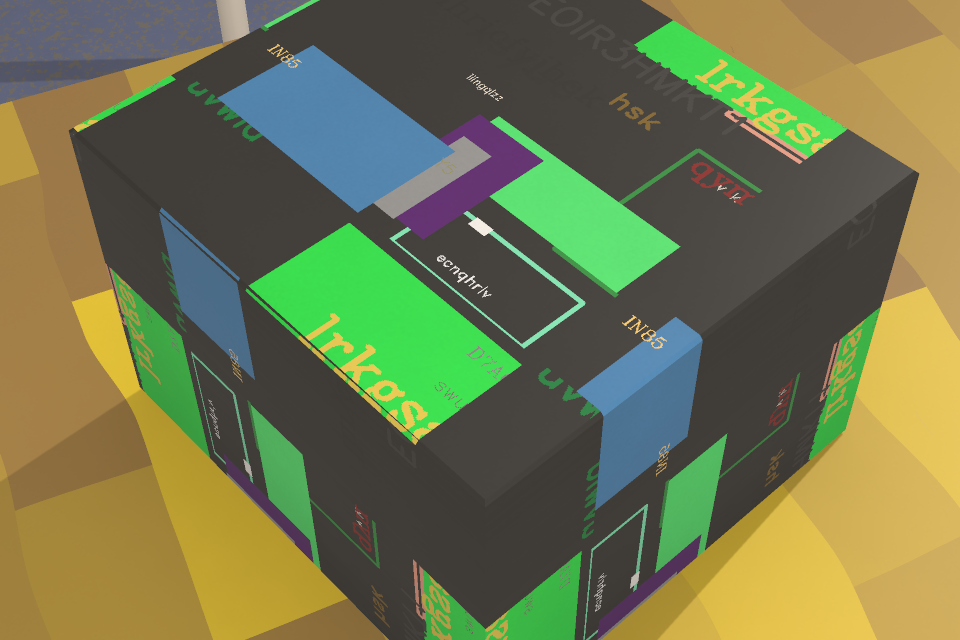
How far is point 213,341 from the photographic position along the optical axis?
312 mm

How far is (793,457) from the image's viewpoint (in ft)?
1.15

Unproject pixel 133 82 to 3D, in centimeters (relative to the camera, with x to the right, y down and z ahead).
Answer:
(-10.2, -7.0, 45.1)

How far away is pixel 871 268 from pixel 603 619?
0.301 ft

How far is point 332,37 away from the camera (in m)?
0.33

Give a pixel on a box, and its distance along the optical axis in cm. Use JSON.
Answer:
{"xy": [493, 294], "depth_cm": 28.0}

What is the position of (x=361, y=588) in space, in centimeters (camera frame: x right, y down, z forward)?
(-2.5, 5.7, 32.4)

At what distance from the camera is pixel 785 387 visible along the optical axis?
319mm

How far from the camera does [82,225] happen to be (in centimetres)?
41.3

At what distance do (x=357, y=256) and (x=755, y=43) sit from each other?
0.709 ft

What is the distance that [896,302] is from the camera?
393 millimetres

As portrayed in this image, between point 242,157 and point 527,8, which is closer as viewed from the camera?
point 242,157

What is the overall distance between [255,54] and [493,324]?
0.299ft

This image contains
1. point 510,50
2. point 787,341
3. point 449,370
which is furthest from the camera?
point 510,50

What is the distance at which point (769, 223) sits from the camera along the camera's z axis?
29.2 cm

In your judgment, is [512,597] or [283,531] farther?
[283,531]

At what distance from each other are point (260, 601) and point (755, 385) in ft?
0.39

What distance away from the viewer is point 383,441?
27.0 centimetres
